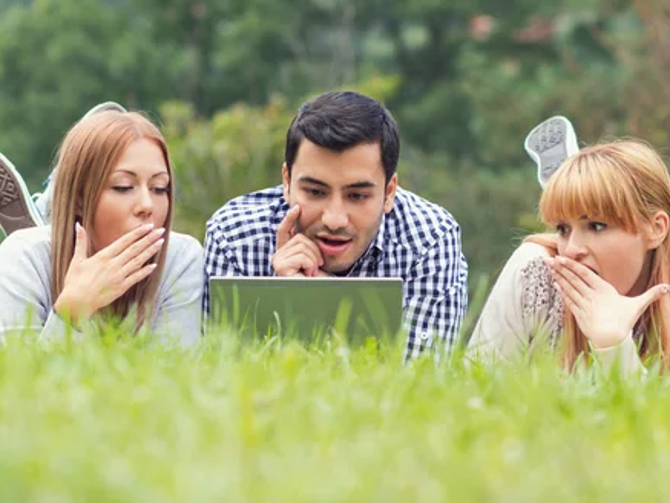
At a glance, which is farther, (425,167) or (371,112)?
(425,167)

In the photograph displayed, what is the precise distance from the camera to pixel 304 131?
9.95 m

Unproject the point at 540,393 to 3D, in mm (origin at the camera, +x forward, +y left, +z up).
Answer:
(5522, -421, -291)

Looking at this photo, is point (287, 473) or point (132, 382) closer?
point (287, 473)

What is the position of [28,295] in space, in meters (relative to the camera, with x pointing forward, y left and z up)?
(9.21, 1.05, -0.15)

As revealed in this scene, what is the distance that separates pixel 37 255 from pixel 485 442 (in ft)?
15.9

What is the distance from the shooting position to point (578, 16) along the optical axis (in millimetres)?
71076

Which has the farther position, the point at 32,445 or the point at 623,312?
the point at 623,312

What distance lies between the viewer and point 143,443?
14.4 feet

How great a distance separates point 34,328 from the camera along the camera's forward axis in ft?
25.2

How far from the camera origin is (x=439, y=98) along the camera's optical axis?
231 ft

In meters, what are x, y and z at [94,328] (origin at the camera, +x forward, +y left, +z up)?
(7.40, 0.66, -0.21)

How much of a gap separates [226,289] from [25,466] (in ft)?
13.2

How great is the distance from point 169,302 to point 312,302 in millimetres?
1589

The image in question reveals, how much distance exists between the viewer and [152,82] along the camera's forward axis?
2830 inches

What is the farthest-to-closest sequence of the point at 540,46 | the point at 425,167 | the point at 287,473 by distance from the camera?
the point at 540,46 > the point at 425,167 > the point at 287,473

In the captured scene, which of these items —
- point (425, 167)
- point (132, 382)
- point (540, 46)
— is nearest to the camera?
point (132, 382)

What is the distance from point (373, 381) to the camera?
588cm

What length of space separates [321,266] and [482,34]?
64.1 meters

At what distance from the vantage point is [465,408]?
5.47 meters

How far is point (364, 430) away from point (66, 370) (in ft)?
3.29

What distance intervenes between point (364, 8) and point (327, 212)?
6578cm

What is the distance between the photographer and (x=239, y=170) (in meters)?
34.1
